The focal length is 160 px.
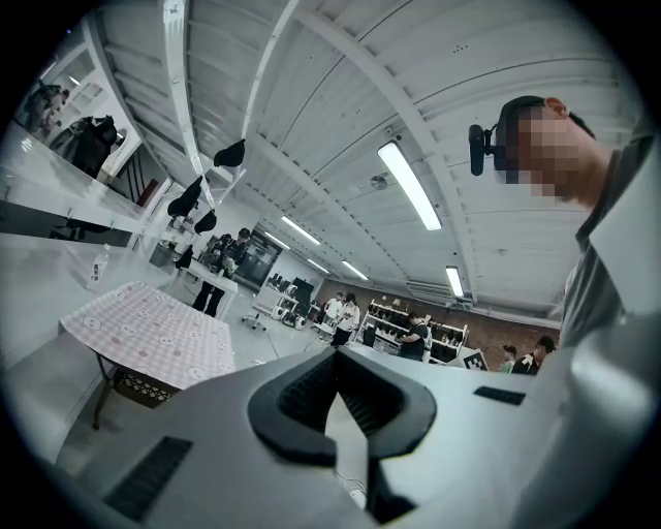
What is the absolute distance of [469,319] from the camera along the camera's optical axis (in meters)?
2.93

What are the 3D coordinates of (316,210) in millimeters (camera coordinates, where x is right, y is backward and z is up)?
(-356, -3334, 1255)

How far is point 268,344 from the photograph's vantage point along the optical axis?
243.3 cm

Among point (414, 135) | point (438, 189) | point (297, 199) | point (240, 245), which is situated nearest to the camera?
point (414, 135)

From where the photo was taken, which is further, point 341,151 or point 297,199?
point 297,199

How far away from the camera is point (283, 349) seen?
255.7cm

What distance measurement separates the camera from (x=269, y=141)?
203.2 centimetres

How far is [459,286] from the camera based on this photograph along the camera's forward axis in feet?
8.22

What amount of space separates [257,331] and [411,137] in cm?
372.3

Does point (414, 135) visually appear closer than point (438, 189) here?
Yes

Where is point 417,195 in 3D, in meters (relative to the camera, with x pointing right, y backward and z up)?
(0.893, -1.441, 0.747)

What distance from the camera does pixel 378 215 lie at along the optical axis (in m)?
2.60

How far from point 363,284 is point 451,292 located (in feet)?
7.97

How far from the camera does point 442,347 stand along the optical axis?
113.40 inches

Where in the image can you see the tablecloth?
[144, 331]

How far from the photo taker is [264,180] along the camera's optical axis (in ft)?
10.31

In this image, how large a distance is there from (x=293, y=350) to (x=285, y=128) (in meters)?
3.69

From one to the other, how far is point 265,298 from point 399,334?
3368 mm
